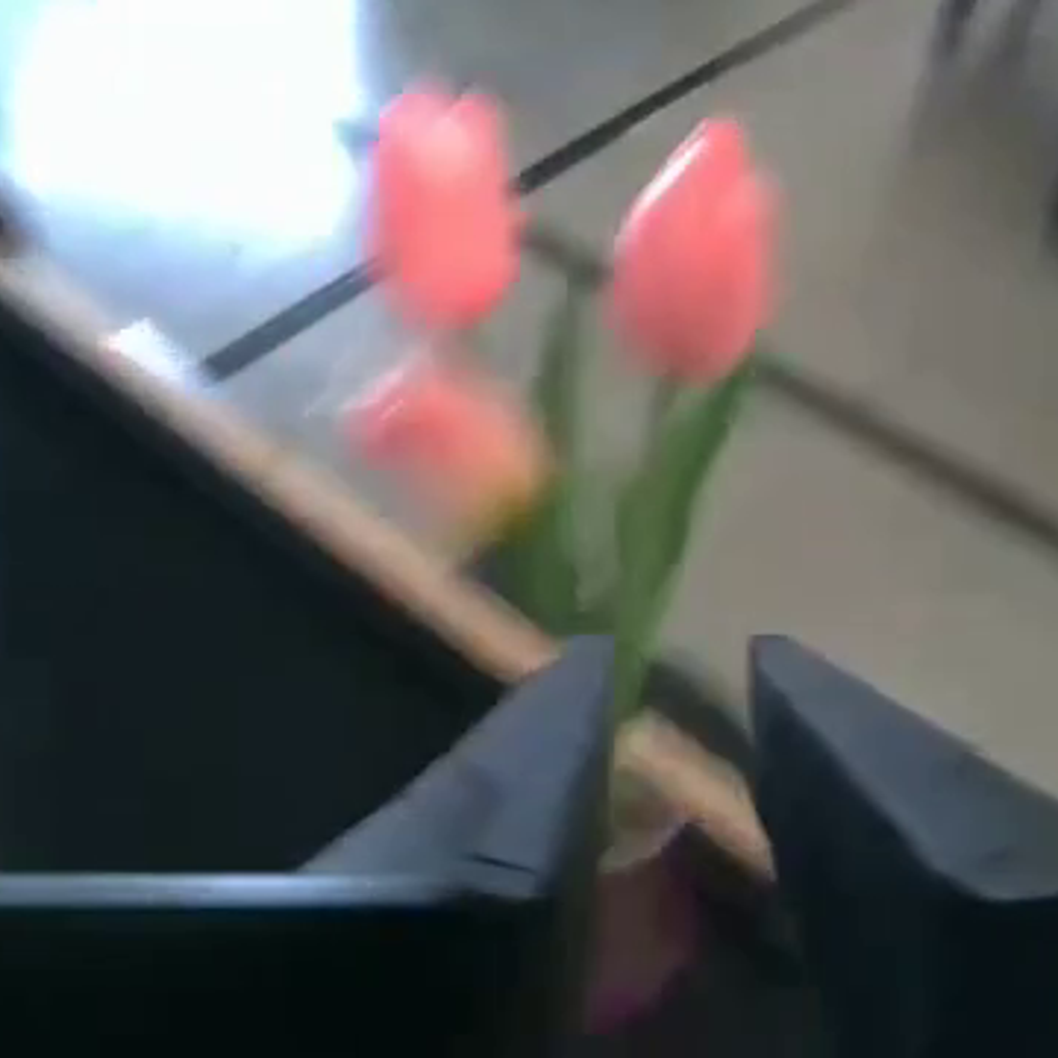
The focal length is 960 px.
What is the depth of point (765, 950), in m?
0.40
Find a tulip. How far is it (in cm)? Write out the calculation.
Location: (442, 210)
Edges: (443, 95), (443, 330)
Apparent span = 330 - 95 = 235 px
Physical span: about 4.8 cm
Distance from the camera = focal length * physical span / apparent span = 960 * 4.8 / 235 = 19.6 cm
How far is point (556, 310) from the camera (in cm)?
184.8
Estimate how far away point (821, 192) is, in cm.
219.0
